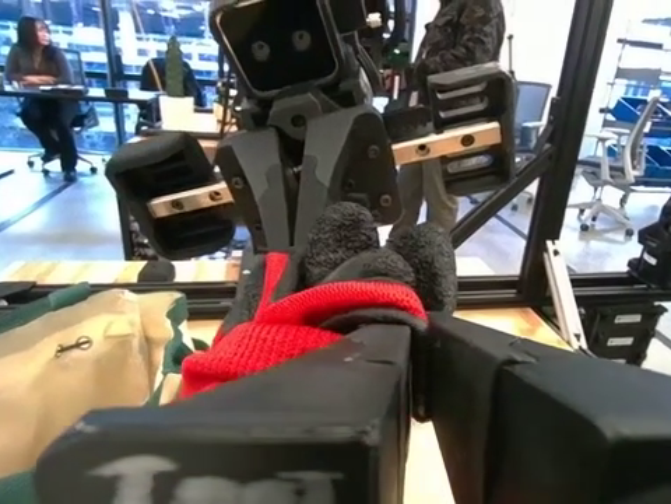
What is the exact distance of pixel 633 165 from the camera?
134.22 inches

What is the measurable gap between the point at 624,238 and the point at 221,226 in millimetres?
3901

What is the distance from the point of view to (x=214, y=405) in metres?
0.040

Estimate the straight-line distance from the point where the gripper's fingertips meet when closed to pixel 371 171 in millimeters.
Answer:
97

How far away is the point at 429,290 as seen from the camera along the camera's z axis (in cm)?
11.7

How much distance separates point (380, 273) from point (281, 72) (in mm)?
126

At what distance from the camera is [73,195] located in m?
3.828

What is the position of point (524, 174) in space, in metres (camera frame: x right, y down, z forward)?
(0.247, -0.101, 0.571)

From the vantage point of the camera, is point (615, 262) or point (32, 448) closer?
point (32, 448)

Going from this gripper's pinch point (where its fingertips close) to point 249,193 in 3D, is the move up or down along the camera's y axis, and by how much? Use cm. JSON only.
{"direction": "up", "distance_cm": 4.4}

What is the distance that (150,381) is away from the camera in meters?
0.375

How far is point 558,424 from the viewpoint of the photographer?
0.041m

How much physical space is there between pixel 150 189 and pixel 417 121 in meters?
0.127

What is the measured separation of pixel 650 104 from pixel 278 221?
13.725 feet

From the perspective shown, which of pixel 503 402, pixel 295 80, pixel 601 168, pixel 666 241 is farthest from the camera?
pixel 601 168

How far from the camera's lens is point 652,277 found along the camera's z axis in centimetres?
68.2

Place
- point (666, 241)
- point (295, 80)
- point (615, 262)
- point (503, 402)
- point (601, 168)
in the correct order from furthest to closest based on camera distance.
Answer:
point (601, 168) → point (615, 262) → point (666, 241) → point (295, 80) → point (503, 402)

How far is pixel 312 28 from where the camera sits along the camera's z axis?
188mm

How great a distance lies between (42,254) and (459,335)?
3.202 meters

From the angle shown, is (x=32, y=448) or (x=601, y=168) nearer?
(x=32, y=448)

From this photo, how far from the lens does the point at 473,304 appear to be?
25.13 inches

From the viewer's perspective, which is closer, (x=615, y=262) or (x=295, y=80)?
(x=295, y=80)

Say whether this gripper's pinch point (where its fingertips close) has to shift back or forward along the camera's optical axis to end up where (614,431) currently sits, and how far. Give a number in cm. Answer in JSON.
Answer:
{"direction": "back", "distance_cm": 7.5}

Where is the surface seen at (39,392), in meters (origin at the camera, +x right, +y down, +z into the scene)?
(-0.196, 0.094, 0.316)

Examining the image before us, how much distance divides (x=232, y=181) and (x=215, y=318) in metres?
0.435

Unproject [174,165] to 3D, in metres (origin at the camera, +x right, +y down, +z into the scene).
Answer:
(-0.073, -0.039, 0.214)

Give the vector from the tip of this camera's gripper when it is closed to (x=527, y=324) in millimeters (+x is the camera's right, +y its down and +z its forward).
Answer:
(245, 79, 495)
